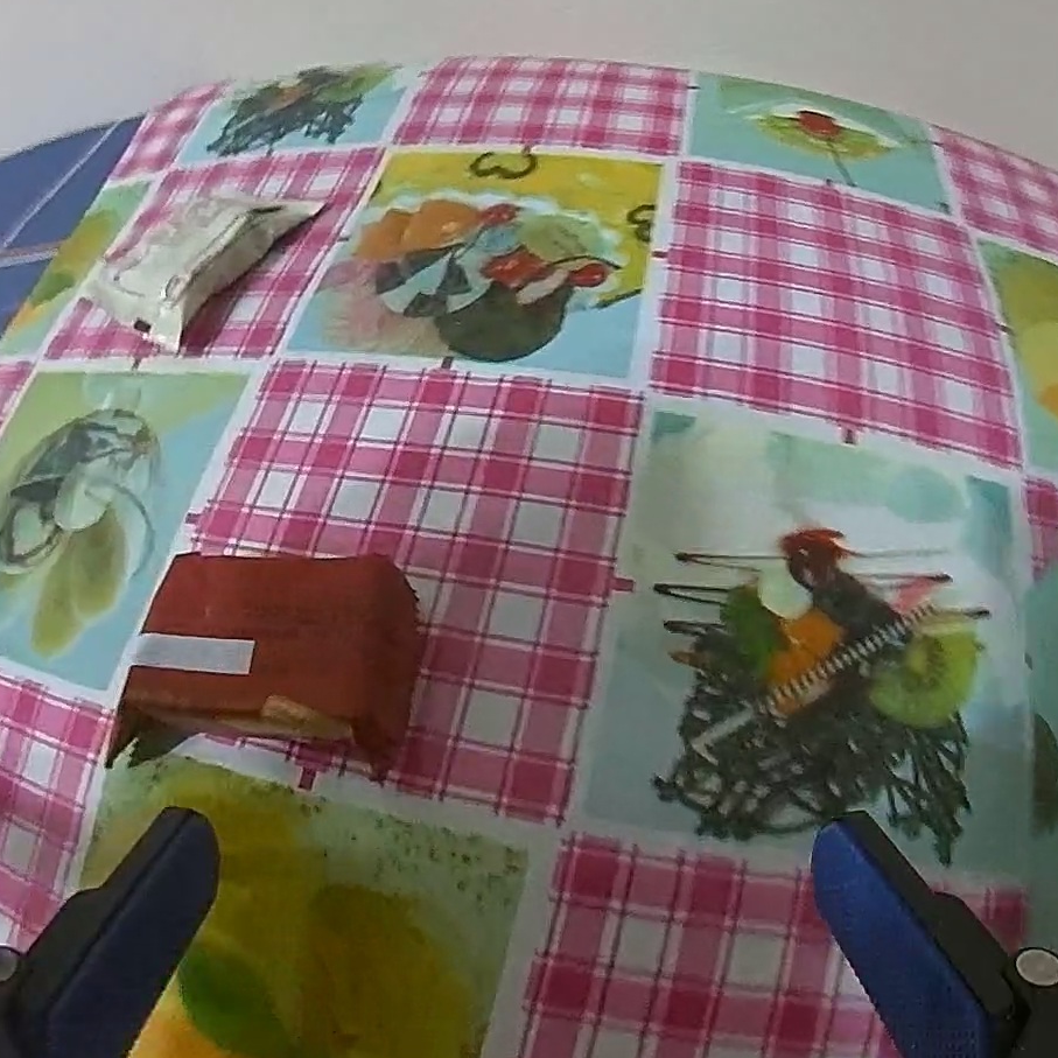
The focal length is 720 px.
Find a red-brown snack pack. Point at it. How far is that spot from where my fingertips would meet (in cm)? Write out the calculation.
Where the fingertips would meet: pixel (515, 800), depth ≈ 12.9 cm
Red-brown snack pack: pixel (281, 651), depth ≈ 15.4 cm
Forward = object depth - fingertip depth = 15.4 - 12.9 = 2.5 cm
Right of the fingertips ≈ -5.2 cm
Down from the fingertips ≈ -2.6 cm
Straight-line distance = √(forward² + right² + down²) = √(2.5² + (-5.2)² + (-2.6)²) = 6.3 cm
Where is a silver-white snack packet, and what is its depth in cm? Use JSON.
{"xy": [194, 254], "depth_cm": 22.7}
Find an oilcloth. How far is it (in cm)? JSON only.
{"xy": [730, 1007], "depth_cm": 13.5}
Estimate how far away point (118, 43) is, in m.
0.302
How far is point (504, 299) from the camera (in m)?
0.223
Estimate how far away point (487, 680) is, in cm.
17.4
